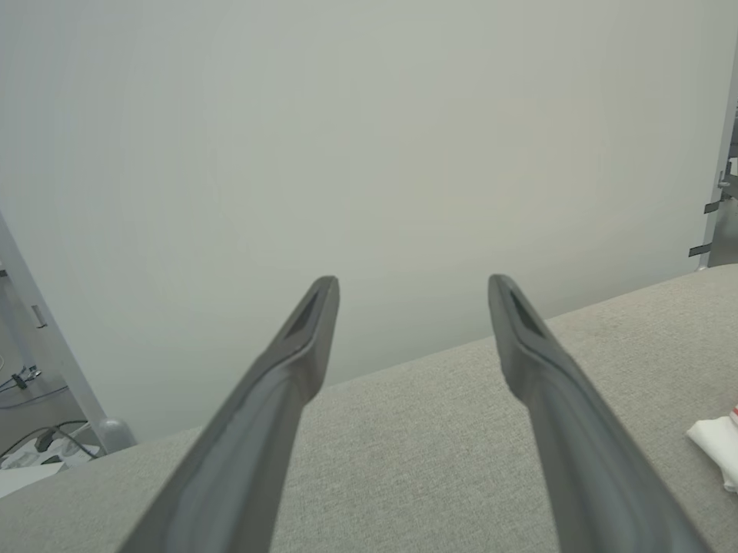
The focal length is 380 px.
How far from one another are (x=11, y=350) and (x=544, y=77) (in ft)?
6.615

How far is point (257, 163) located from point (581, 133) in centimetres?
51.9

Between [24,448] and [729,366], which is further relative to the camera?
[24,448]

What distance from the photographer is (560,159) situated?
600mm

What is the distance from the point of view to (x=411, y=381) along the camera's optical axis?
40.7 cm

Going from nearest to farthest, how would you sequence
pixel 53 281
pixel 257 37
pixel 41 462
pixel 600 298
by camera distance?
pixel 257 37
pixel 53 281
pixel 600 298
pixel 41 462

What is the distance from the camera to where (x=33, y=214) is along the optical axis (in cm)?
49.7

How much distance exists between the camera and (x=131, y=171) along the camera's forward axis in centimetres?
49.8

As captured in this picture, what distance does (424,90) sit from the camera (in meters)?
0.522

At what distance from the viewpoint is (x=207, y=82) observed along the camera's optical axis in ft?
1.557

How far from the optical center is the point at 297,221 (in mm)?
562

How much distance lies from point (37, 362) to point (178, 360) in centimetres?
112.8

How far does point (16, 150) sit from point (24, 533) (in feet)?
1.385

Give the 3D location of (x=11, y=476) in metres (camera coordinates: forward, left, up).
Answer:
(0.656, 0.608, -0.341)

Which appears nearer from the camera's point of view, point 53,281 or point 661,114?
point 53,281

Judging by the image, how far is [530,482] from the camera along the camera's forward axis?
0.865 ft

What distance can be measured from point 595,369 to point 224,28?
57.3 centimetres

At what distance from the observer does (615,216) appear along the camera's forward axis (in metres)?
0.667

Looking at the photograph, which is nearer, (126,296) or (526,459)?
(526,459)

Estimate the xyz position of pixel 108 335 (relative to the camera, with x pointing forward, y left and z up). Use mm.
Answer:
(577, 384, -86)

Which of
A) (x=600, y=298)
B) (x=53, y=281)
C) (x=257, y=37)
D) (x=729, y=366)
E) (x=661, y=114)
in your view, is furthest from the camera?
(x=600, y=298)

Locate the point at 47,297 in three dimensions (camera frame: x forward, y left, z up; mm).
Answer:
(541, 446, -29)
